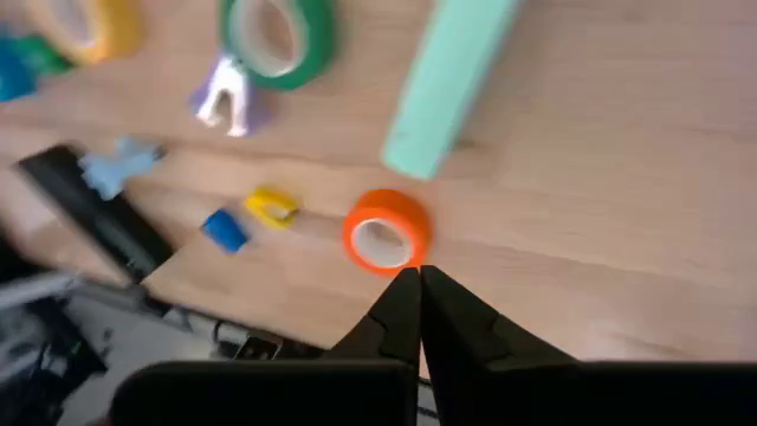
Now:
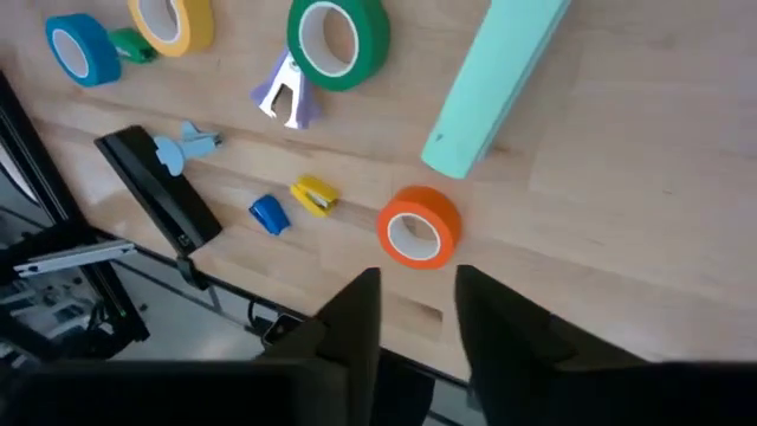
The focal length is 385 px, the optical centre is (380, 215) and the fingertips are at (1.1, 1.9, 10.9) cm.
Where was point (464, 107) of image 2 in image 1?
[424, 101]
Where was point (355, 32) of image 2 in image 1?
[296, 25]
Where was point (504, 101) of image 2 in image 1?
[463, 93]
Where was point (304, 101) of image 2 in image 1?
[248, 105]
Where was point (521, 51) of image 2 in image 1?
[480, 35]
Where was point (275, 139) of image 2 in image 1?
[222, 148]
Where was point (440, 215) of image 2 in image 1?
[408, 219]
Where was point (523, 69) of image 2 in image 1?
[480, 57]
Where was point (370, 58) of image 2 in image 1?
[317, 53]
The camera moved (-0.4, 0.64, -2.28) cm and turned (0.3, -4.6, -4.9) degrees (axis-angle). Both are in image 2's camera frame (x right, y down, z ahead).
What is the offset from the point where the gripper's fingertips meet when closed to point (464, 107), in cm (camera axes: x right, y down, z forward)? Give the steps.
Match in image 1: (424, 101)
Lens distortion: small
With the camera's turn undone = (424, 101) rotated by (-0.3, 4.6, 4.9) degrees = (465, 107)
Disparity in x = 465 - 464 = 1 px, too small to triangulate
Depth by eye ~ 19.0 cm
Right of the camera = (x - centre x) * depth / focal length = (464 - 380) * 19.0 / 385 = 4.1 cm
Down from the camera = (y - centre y) * depth / focal length = (107 - 215) * 19.0 / 385 = -5.3 cm
From the fingertips = (right, down, depth) - fingertips = (4.1, -5.3, 19.0) - (1.1, 1.9, 10.9) = (3.0, -7.2, 8.1) cm
Would the fingertips close on that exact spot? no
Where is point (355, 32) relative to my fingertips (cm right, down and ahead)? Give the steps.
Match in image 1: (296, 25)
Lens distortion: small
With the camera's turn undone = (296, 25) rotated by (-0.3, 4.6, 4.9) degrees = (344, 25)
Disparity in x = 344 - 355 = -11 px
Pixels from centre = 344 - 380 = -36 px
Depth = (focal length * move right - pixels from centre * move ahead) / disparity = (385 * (-0.4) - (-36) * (-2.28)) / (-11) = (-154 - 82.08) / (-11) = -236.08 / (-11) = 21.5 cm
Right of the camera = (x - centre x) * depth / focal length = (355 - 380) * 21.5 / 385 = -1.4 cm
Down from the camera = (y - centre y) * depth / focal length = (32 - 215) * 21.5 / 385 = -10.2 cm
From the fingertips = (right, down, depth) - fingertips = (-1.4, -10.2, 21.5) - (1.1, 1.9, 10.9) = (-2.5, -12.1, 10.6) cm
Would the fingertips close on that exact spot? no
